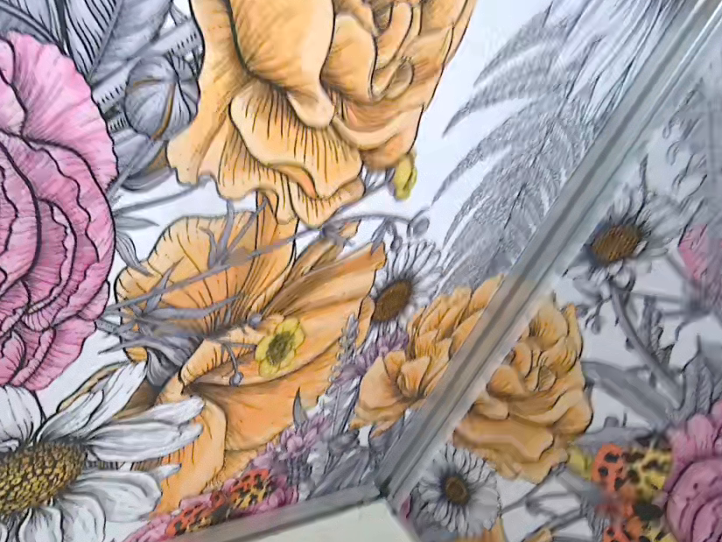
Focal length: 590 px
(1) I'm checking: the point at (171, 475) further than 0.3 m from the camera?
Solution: yes
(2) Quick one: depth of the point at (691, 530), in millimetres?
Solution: 682 mm
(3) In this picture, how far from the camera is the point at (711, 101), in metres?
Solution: 0.700 m
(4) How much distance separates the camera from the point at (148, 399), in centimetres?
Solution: 48.5 cm
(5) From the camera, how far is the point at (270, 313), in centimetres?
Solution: 53.3 cm
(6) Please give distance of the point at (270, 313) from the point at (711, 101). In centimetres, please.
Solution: 49.3 cm
